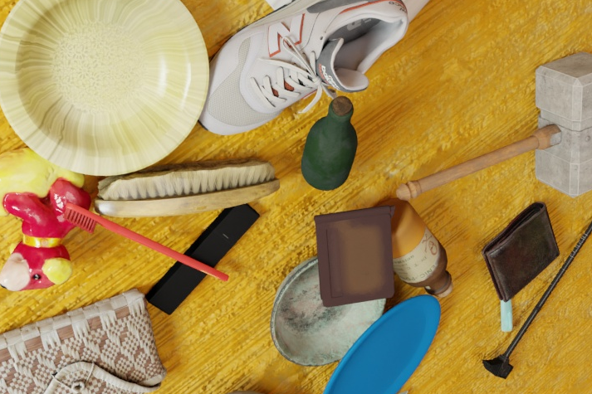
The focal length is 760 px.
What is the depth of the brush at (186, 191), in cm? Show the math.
Edges: (95, 203), (279, 182)
Physical size across the view ≈ 18.6 cm
Size in pixels = √((279 − 95)² + (203 − 182)²) = 185 px
Distance from the camera = focal length × physical size / size in pixels = 760 × 18.6 / 185 = 76.4 cm
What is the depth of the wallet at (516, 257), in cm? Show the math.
Edges: (541, 202), (500, 300)
Physical size across the view ≈ 15.0 cm
Size in pixels = √((541 − 500)² + (300 − 202)²) = 106 px
Distance from the camera = focal length × physical size / size in pixels = 760 × 15.0 / 106 = 107.5 cm
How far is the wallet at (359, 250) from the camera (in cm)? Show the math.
Edges: (354, 209), (354, 302)
Physical size across the view ≈ 10.7 cm
Size in pixels = 302 − 209 = 93 px
Distance from the camera = focal length × physical size / size in pixels = 760 × 10.7 / 93 = 87.4 cm
